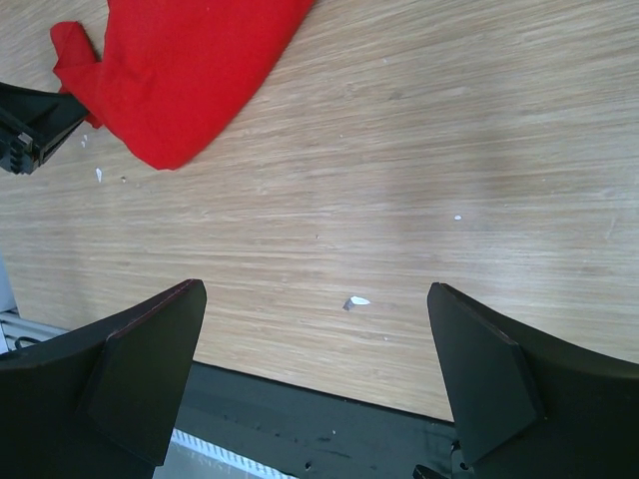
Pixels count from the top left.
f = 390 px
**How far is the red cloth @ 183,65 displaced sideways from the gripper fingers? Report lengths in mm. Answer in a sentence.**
The left-right offset of the red cloth @ 183,65 with respect to the end effector is 110 mm left.

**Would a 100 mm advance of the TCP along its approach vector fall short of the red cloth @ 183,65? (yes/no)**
yes

